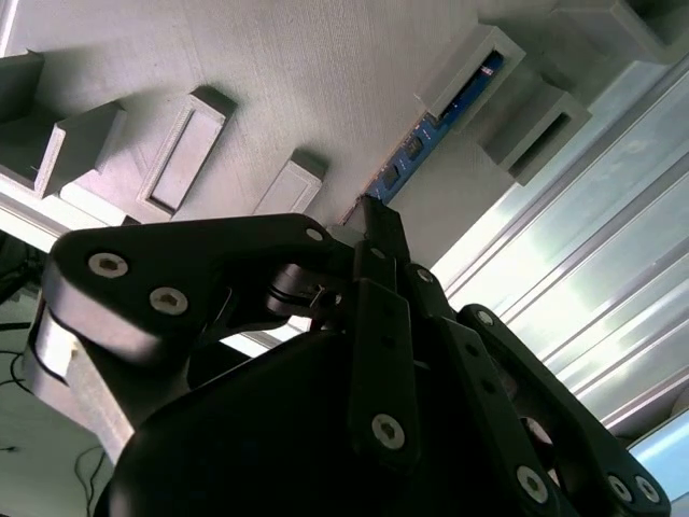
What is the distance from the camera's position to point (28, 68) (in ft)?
0.549

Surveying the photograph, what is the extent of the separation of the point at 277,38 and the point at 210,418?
0.150m

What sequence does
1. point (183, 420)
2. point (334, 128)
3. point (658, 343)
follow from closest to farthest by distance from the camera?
1. point (183, 420)
2. point (334, 128)
3. point (658, 343)

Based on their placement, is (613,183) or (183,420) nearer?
(183,420)

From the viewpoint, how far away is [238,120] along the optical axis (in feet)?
0.601

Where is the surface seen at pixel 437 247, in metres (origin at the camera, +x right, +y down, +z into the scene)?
(0.047, -0.004, 0.215)

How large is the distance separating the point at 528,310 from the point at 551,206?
6.4 cm

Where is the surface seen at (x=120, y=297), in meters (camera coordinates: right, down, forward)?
(-0.038, 0.007, 0.072)

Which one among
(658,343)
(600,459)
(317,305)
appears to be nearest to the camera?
(600,459)

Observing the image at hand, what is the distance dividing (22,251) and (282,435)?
1.325 metres

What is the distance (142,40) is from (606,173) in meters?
0.211

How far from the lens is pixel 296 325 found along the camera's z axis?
249 mm

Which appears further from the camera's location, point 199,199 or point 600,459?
point 199,199

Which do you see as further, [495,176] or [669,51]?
[495,176]

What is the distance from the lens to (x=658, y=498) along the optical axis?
3.37 inches

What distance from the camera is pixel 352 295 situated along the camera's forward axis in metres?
0.104

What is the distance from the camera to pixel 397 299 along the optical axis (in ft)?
0.348

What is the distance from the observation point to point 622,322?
0.242 meters

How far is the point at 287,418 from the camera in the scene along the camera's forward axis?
0.070 meters

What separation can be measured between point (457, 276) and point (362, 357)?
0.517ft

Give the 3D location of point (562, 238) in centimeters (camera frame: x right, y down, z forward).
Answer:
(11.2, -0.8, 21.6)

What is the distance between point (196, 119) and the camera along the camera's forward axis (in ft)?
0.569

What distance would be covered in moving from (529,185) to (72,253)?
189 mm
